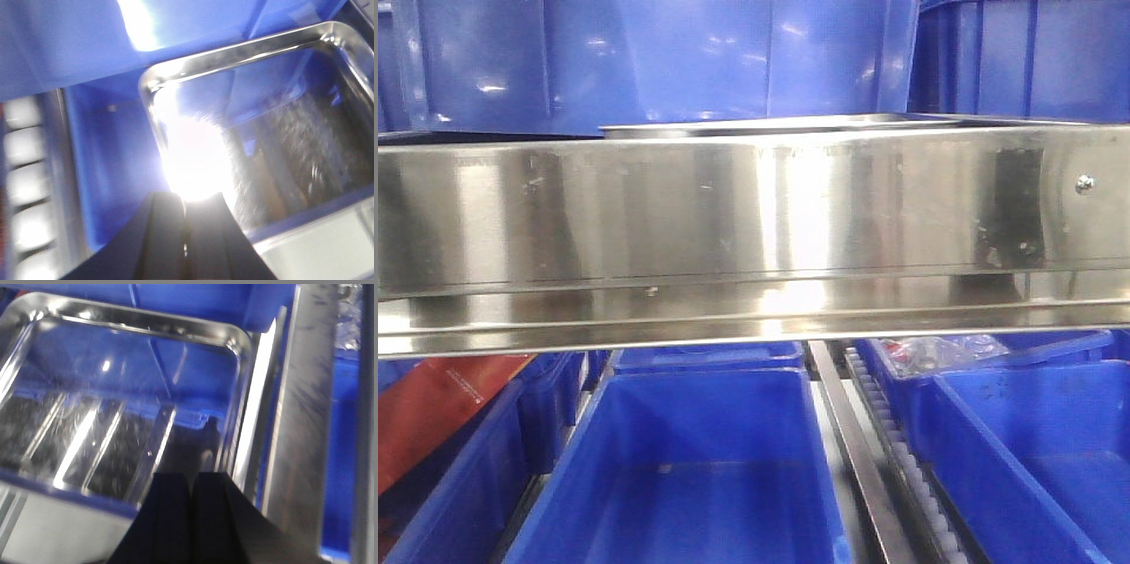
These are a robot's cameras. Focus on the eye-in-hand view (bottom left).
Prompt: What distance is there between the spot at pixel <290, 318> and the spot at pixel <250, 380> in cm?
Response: 6.5 cm

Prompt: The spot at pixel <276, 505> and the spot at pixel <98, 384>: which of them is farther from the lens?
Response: The spot at pixel <98, 384>

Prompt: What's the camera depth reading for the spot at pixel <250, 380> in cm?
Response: 27.1 cm

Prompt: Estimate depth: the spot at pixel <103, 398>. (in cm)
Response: 30.7 cm

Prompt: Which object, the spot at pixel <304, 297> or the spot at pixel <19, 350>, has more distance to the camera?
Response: The spot at pixel <19, 350>

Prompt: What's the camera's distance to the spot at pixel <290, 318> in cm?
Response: 26.1 cm

